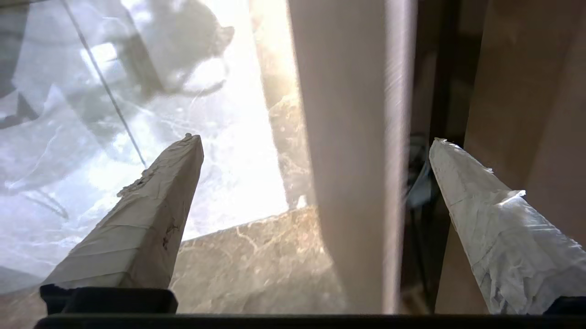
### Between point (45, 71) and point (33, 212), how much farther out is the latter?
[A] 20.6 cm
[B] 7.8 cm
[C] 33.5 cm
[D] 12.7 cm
[D]

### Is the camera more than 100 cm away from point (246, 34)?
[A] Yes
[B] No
[B]

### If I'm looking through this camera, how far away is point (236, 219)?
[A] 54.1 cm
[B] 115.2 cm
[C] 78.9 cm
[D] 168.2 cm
[C]

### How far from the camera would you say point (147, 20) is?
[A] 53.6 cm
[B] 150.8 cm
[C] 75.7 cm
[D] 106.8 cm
[A]

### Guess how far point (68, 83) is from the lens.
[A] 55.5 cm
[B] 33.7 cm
[A]

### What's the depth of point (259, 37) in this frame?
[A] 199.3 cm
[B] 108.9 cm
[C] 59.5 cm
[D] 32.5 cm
[C]

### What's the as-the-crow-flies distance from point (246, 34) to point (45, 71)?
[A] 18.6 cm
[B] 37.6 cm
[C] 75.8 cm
[B]

